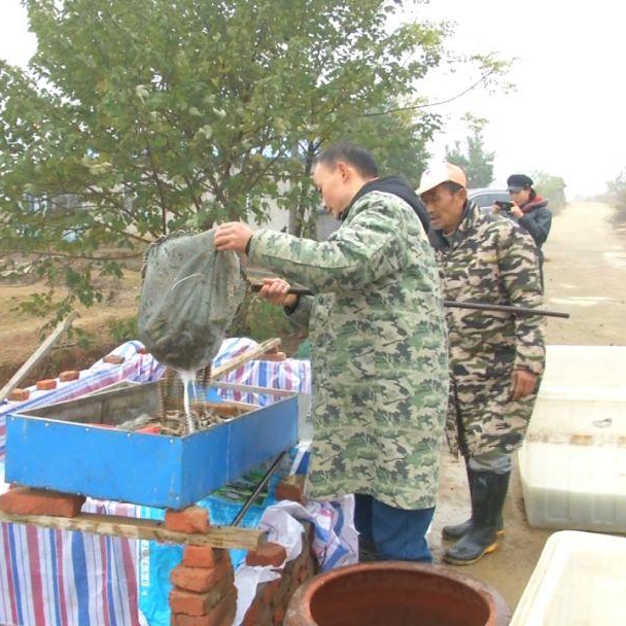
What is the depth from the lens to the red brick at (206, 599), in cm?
241.6
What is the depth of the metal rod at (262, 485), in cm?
289.3
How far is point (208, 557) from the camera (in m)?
2.42
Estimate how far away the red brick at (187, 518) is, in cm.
232.4
